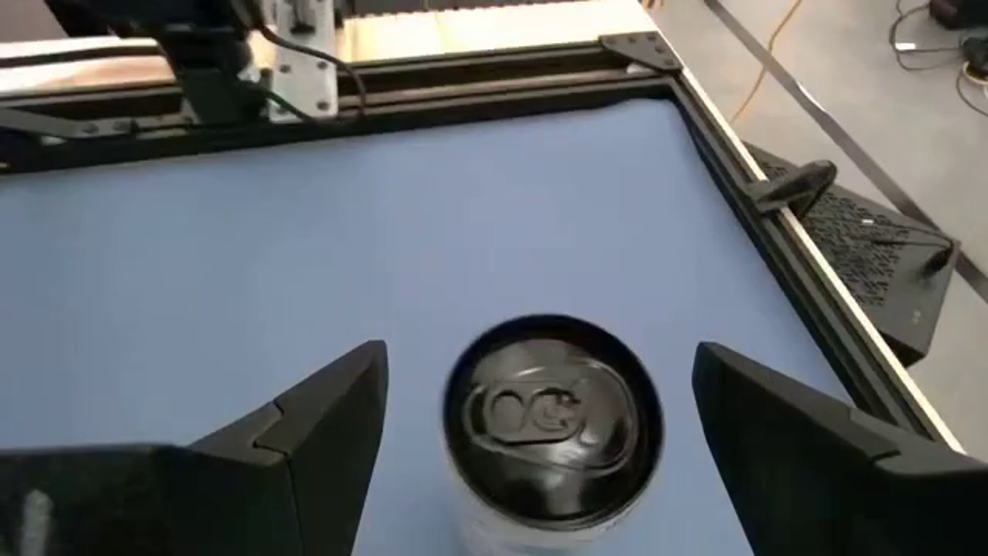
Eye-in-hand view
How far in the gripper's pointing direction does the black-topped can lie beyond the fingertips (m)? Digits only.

0.016

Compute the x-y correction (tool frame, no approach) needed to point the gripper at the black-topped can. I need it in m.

0.003 right; 0.021 down

